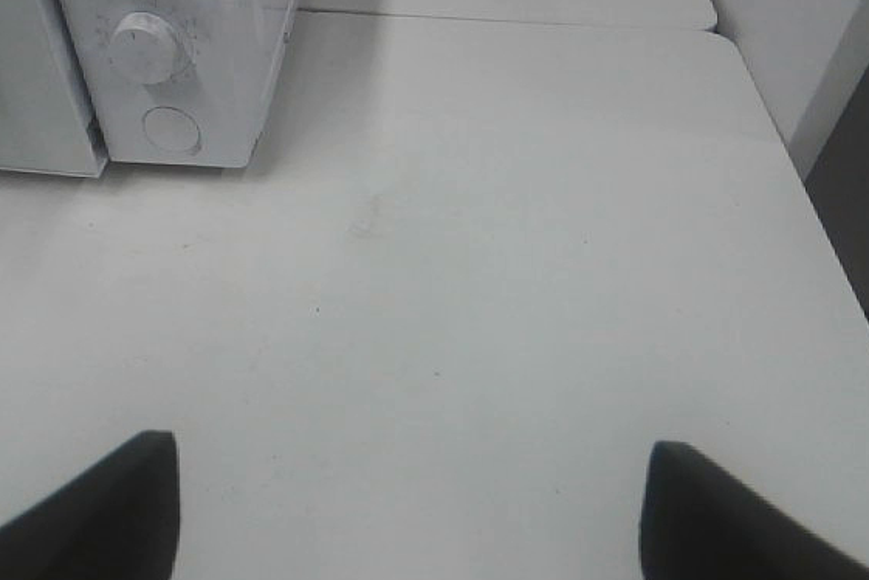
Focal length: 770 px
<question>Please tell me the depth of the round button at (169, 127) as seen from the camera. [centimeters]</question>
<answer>49.8 cm</answer>
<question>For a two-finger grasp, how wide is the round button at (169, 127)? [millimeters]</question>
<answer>35 mm</answer>
